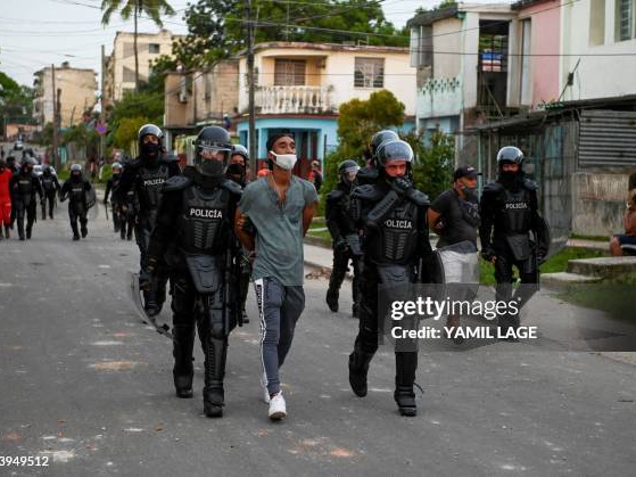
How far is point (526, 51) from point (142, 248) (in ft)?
65.2

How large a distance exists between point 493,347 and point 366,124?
18.7 meters

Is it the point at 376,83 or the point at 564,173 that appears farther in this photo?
the point at 376,83

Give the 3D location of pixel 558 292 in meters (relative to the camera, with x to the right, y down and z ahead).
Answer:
(3.21, 0.71, 14.16)

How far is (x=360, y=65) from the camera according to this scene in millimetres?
45849

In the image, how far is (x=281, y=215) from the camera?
23.4 ft

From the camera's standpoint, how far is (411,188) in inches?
291

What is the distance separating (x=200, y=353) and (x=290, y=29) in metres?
45.9

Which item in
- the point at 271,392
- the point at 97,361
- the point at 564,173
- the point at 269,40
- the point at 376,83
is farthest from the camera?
the point at 269,40

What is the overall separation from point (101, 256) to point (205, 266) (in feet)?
41.4

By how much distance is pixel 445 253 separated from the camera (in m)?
10.0

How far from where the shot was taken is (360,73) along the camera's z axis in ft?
150

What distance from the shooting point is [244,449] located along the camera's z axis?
623 centimetres

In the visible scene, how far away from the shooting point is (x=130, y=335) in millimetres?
10503

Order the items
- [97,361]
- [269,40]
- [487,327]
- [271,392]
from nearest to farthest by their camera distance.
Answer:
[271,392]
[97,361]
[487,327]
[269,40]

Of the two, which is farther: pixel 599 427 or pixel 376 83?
pixel 376 83

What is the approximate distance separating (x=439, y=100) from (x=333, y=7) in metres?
22.1

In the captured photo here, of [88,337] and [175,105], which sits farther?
[175,105]

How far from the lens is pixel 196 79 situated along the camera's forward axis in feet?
189

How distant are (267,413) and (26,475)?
197 cm

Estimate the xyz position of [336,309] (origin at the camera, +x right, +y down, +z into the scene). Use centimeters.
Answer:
(22, 85, 1271)

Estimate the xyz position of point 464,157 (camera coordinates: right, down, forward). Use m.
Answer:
(3.87, -2.13, 27.92)

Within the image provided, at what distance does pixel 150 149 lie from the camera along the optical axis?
1149 cm
